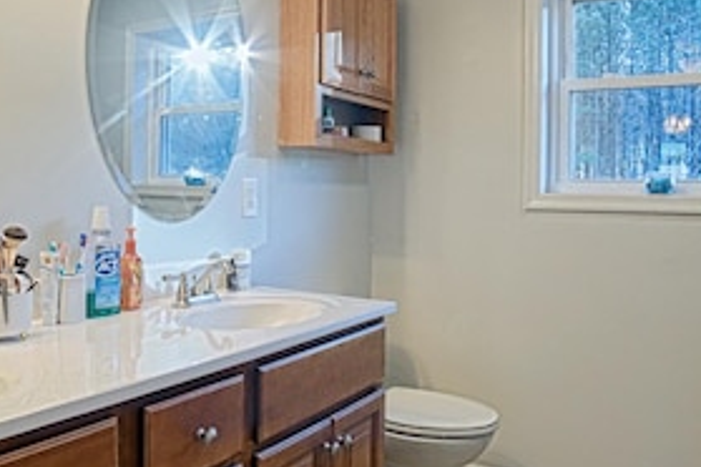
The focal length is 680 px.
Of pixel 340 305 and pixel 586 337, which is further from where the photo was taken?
pixel 586 337

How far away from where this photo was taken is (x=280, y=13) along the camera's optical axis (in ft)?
7.40

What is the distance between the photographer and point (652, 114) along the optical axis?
98.4 inches

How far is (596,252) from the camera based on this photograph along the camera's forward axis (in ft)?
8.16

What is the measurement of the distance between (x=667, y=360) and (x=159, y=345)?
5.97ft

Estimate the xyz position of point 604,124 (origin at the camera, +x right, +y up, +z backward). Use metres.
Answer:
(0.96, 0.42, -2.59)

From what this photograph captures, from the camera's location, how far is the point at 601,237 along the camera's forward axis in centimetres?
248

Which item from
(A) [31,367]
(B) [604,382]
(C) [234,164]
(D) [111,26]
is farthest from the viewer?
(B) [604,382]

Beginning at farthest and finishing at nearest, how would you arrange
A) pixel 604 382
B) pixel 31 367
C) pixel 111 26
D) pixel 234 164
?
1. pixel 604 382
2. pixel 234 164
3. pixel 111 26
4. pixel 31 367

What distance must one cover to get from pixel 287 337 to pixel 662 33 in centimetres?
189

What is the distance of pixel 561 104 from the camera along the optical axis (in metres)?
2.64

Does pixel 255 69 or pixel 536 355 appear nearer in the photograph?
pixel 255 69

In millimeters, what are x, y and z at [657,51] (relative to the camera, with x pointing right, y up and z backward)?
(1125, 674, -2486)

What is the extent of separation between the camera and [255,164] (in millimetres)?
2192

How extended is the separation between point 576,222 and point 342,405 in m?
1.26

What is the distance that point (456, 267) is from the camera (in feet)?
9.02

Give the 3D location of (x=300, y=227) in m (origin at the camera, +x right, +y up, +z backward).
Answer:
(-0.18, 0.03, -2.43)

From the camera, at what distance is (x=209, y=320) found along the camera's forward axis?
1.77 meters

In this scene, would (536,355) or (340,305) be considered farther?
(536,355)

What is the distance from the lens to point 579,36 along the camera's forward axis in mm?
2629

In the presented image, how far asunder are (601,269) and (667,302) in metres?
0.24

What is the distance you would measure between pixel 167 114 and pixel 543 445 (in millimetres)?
1832

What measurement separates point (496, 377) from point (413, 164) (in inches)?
35.9
